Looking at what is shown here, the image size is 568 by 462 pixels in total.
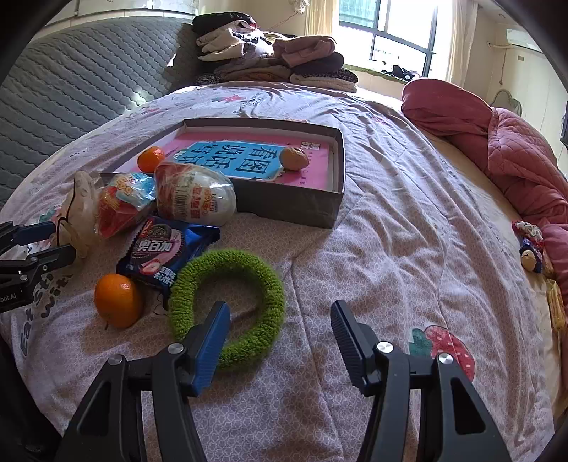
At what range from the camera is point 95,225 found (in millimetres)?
141

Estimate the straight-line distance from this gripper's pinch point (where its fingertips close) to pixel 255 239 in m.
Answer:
0.069

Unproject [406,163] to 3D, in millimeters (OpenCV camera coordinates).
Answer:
(224, -154, 325)

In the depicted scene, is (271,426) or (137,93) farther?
(137,93)

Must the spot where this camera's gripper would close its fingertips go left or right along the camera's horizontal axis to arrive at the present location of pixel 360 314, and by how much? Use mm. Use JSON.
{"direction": "right", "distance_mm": 52}

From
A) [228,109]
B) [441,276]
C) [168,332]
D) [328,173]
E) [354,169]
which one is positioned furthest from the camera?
[228,109]

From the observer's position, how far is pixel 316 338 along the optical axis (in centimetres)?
12.4

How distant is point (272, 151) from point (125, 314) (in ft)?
0.911

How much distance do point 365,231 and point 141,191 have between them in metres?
0.206

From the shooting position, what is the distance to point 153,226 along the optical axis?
0.147 meters

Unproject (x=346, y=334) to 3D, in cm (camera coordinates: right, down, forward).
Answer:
(2.8, 3.7, 8.7)

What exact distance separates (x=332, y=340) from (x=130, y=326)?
0.451 ft

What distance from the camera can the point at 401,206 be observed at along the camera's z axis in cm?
22.4

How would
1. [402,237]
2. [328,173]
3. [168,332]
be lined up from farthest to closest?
[328,173] → [402,237] → [168,332]

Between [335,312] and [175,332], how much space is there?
0.288 feet

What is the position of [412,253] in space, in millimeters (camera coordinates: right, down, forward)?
(123, 5, 179)

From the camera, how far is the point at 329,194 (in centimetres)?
17.3

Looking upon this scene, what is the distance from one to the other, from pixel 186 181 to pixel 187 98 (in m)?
0.711

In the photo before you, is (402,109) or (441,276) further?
(402,109)

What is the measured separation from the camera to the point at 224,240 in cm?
17.3

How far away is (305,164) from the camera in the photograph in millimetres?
246

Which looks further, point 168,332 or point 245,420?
point 168,332

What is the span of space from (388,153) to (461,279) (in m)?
0.273

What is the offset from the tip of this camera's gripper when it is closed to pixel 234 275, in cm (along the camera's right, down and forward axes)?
(-3.3, -1.9, 1.2)

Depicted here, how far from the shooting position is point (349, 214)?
20.7 cm

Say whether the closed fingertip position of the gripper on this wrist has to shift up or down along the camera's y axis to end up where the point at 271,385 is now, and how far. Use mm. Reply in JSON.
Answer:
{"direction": "down", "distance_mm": 40}

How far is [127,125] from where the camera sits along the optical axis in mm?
432
